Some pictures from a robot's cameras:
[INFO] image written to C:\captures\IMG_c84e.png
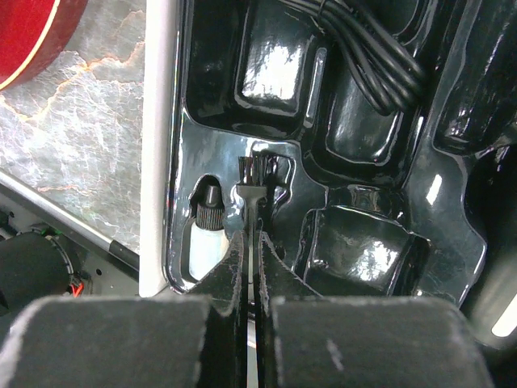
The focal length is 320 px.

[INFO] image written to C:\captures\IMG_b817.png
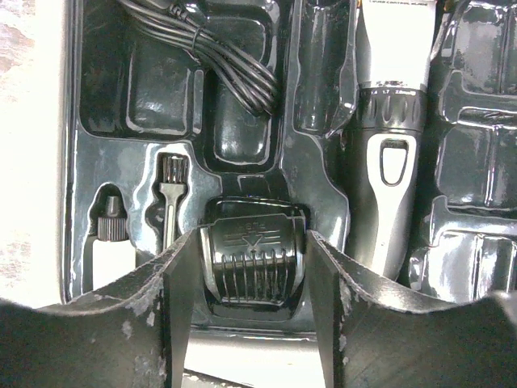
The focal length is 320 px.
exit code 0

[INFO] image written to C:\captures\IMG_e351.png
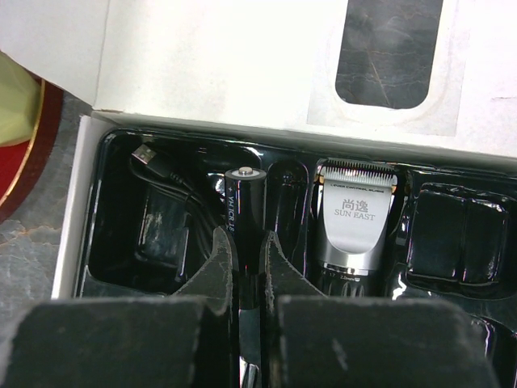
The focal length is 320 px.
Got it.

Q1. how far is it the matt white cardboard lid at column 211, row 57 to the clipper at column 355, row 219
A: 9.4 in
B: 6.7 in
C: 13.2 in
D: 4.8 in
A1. D

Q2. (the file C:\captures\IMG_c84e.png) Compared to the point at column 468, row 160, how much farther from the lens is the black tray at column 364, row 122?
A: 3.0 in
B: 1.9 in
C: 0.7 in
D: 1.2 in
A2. D

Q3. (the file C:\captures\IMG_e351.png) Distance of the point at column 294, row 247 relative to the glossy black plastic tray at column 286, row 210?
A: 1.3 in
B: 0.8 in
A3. B

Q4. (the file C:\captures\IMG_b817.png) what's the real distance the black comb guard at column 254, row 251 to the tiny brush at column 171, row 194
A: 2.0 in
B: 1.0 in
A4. A

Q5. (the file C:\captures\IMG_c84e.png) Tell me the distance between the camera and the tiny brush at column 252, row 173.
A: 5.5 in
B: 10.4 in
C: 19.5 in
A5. A

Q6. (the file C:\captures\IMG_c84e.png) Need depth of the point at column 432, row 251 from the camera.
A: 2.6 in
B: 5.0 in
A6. B

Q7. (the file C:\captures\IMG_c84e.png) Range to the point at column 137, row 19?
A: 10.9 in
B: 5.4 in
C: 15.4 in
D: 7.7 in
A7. D

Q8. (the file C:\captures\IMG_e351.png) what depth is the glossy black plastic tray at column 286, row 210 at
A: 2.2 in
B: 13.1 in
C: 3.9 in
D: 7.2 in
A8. D

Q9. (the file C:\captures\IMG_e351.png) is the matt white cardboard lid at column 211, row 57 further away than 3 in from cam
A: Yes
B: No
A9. A

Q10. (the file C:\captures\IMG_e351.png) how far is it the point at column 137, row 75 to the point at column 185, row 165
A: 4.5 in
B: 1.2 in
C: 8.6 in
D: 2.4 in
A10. D

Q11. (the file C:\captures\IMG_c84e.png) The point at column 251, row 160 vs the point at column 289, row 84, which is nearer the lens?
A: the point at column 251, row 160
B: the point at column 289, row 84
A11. A

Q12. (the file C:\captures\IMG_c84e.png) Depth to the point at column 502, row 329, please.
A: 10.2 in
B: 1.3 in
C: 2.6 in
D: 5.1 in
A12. D

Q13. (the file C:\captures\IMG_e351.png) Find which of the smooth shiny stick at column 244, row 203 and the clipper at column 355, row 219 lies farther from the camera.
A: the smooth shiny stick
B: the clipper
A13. B

